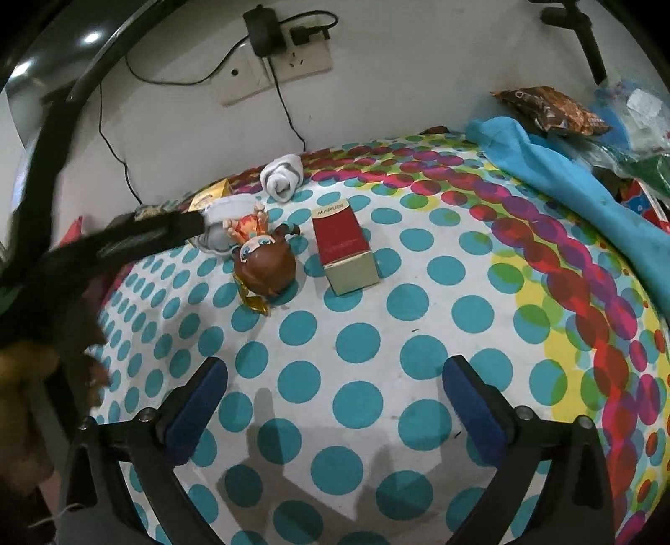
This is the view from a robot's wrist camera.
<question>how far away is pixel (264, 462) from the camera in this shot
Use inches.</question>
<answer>In camera coordinates, pixel (264, 462) has a depth of 4.1in.</answer>
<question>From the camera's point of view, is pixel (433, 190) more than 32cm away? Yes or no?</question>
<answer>No</answer>
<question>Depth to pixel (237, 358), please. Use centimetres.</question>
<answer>Pixel (237, 358) appears at a camera distance of 15.1cm.</answer>
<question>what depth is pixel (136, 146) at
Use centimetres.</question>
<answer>The distance from the camera to pixel (136, 146) is 33.2cm.</answer>
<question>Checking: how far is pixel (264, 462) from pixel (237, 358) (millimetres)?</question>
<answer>The direct distance between pixel (264, 462) and pixel (237, 358) works out to 69mm.</answer>
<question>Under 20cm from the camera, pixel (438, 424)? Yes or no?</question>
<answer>Yes</answer>
